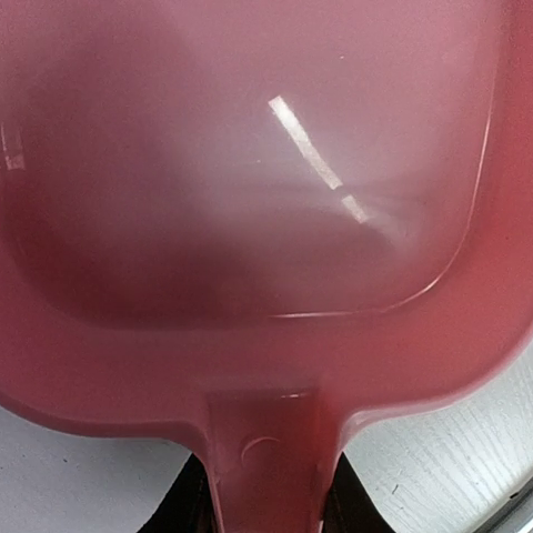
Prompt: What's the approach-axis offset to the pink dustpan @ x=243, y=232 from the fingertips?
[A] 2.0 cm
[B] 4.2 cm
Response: [A]

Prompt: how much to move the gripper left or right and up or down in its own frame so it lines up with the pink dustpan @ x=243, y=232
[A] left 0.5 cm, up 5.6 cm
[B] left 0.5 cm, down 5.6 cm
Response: [A]

